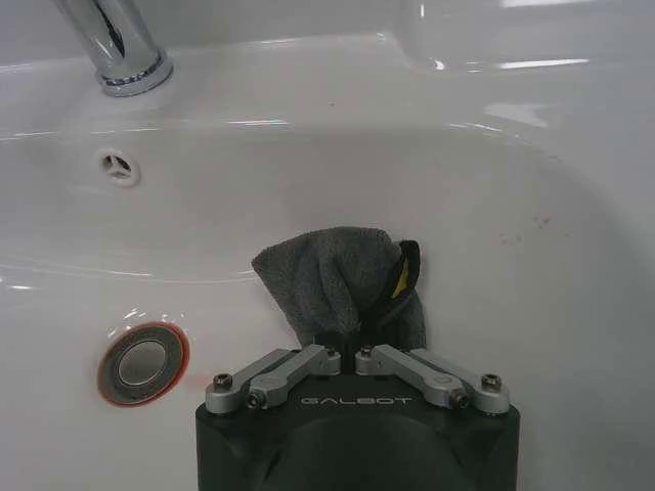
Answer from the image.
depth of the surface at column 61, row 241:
11.7 inches.
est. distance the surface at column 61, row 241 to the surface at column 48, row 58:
5.6 inches.
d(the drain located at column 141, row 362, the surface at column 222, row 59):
8.6 inches.
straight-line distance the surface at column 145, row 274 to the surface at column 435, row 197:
8.4 inches.
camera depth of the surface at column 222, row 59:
10.8 inches.
